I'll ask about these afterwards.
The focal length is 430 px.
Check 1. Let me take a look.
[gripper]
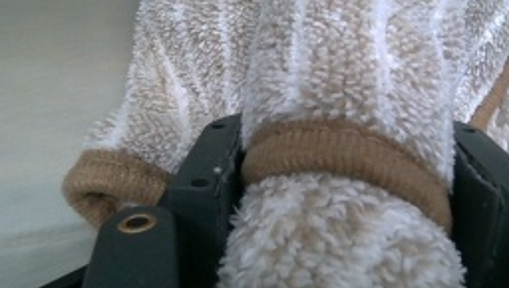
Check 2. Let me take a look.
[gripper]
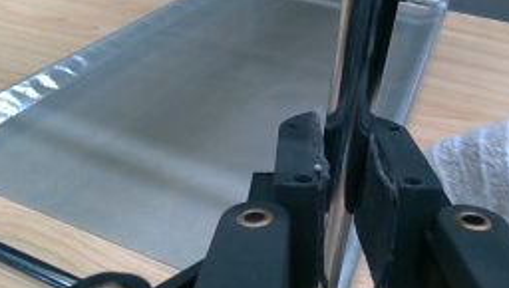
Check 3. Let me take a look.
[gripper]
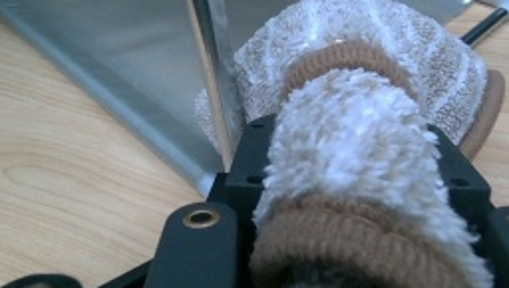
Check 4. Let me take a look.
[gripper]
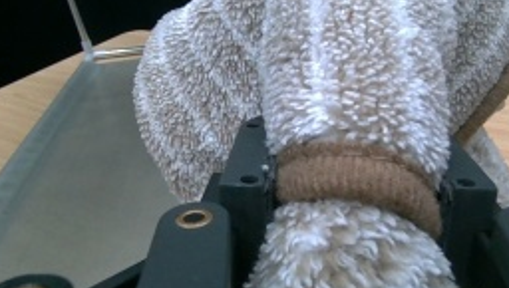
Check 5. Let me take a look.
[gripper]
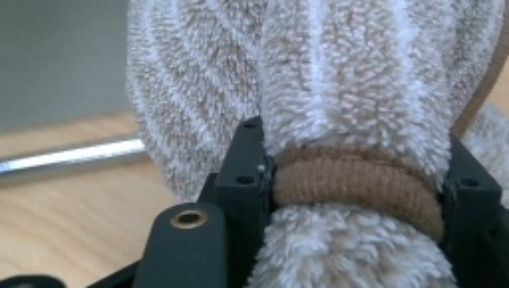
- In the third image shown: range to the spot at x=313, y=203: 70mm
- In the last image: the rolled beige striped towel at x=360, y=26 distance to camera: 86mm
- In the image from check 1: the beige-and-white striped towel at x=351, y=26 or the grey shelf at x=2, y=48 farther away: the grey shelf
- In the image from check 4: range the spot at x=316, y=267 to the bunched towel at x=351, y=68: 38mm
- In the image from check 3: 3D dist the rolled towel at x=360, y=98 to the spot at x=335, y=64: 17mm
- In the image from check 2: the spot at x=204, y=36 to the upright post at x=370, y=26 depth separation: 338mm
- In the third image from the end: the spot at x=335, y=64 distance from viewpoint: 97mm
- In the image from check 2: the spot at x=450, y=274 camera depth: 61mm
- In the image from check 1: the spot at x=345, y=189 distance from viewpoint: 70mm
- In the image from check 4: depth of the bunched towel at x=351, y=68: 82mm
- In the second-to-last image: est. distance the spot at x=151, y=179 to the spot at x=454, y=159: 308mm
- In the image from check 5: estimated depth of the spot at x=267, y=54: 95mm
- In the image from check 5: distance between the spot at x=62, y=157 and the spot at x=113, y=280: 132mm
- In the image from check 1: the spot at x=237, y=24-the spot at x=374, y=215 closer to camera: the spot at x=374, y=215
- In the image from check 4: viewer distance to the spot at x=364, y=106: 78mm
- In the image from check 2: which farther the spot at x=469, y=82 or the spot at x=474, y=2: the spot at x=474, y=2
